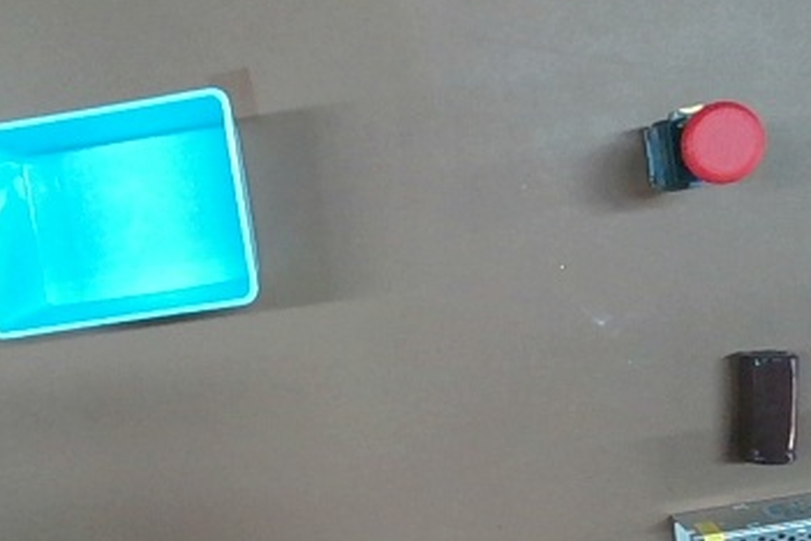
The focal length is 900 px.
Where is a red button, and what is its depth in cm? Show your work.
Position in the image: (724, 137)
Edge pixels: (682, 143), (765, 143)
Apparent size = 765 - 682 = 83 px
Actual size ≈ 3.8 cm
Depth = focal length × actual size / apparent size = 900 × 3.8 / 83 = 41.2 cm
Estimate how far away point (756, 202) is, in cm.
50.1
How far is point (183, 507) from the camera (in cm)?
54.7
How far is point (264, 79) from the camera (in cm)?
50.9
